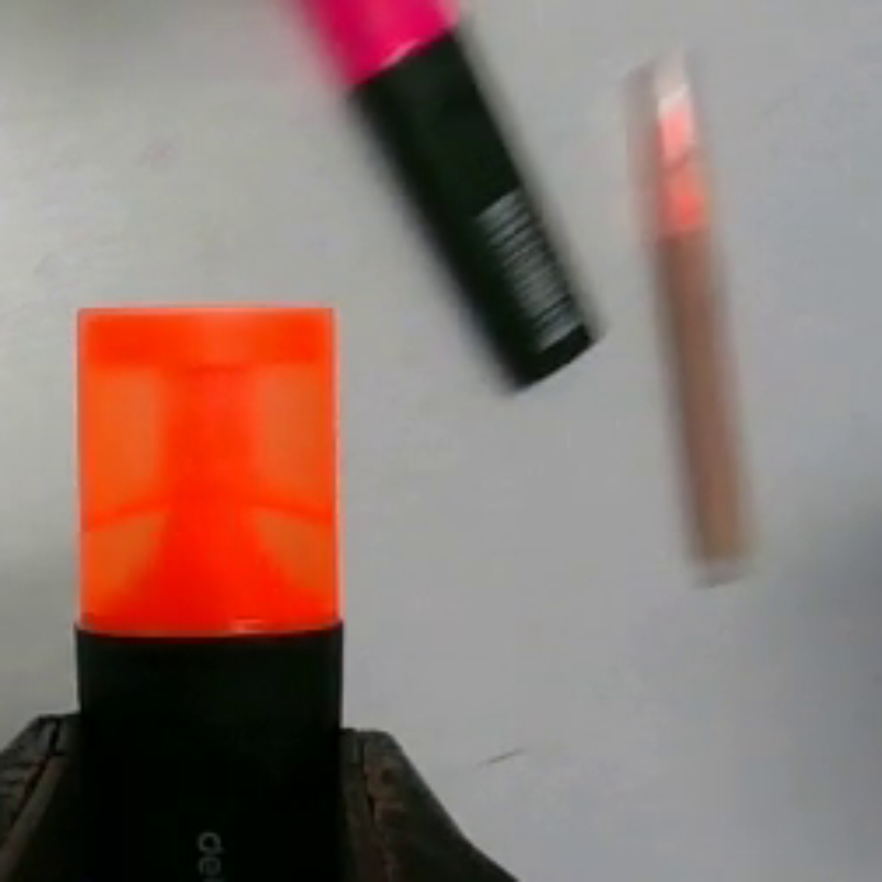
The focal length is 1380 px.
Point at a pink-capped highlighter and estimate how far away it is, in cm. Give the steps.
Location: (379, 12)
Opposite edges: (388, 164), (492, 112)
Span in the image = sqrt((492 - 388)^2 + (164 - 112)^2) = 116 px
True span: about 2.3 cm
Depth = focal length * true span / span in the image = 1380 * 2.3 / 116 = 27.4 cm
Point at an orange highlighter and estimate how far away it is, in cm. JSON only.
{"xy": [208, 638], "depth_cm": 13.3}
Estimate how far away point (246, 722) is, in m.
0.135
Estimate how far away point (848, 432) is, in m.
0.337
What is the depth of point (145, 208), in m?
0.274
